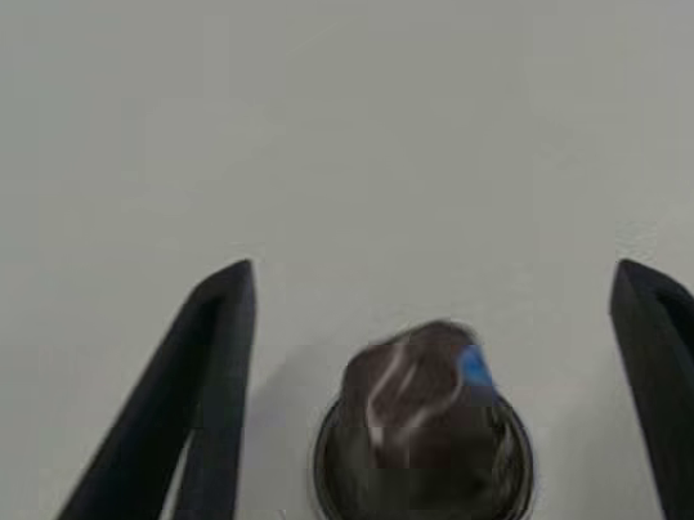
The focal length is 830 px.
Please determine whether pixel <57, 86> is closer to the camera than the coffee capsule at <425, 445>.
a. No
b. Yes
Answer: a. No
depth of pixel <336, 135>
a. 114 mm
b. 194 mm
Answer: b. 194 mm
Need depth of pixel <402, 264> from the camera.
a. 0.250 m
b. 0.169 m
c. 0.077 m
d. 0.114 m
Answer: b. 0.169 m
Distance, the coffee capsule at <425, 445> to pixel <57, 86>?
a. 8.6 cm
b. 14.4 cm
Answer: b. 14.4 cm
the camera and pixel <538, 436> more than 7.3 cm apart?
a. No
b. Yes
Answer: b. Yes
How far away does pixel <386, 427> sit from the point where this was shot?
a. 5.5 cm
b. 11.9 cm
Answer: b. 11.9 cm
